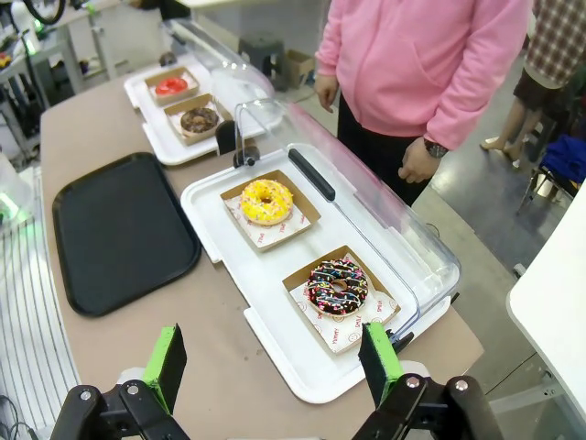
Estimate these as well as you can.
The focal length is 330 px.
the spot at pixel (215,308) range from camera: 19.7 in
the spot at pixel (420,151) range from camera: 29.5 in
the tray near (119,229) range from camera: 22.8 in
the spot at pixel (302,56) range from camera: 98.9 in
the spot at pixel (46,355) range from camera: 21.0 in
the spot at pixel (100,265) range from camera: 20.9 in
